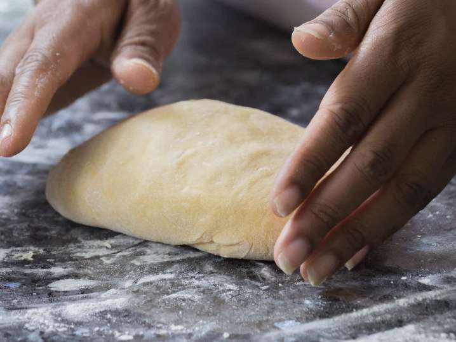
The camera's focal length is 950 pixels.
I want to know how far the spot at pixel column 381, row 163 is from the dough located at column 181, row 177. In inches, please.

4.8 in.

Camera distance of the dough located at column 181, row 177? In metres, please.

0.492 m.

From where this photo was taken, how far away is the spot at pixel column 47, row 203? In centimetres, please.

56.2 cm.

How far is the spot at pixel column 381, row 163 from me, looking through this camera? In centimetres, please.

41.0 cm.

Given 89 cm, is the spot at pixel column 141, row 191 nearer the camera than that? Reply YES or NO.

YES.

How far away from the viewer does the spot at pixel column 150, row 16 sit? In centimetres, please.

62.8 cm.

